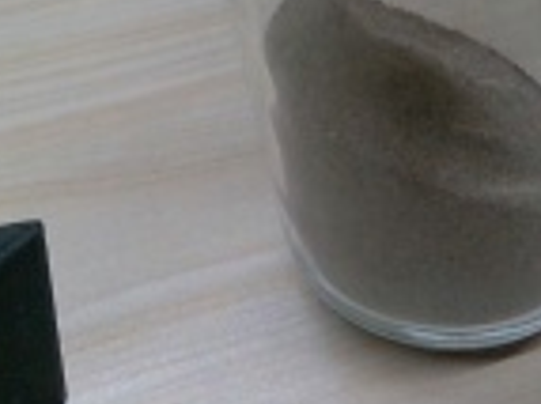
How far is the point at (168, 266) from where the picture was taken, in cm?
19.3 cm.

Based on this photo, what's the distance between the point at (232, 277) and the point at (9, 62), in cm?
11.5 cm.

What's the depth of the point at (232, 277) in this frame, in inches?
7.4 in.

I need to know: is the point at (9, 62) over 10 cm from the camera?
Yes.

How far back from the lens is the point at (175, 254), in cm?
19.5 cm.

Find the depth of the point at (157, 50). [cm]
25.2 cm.

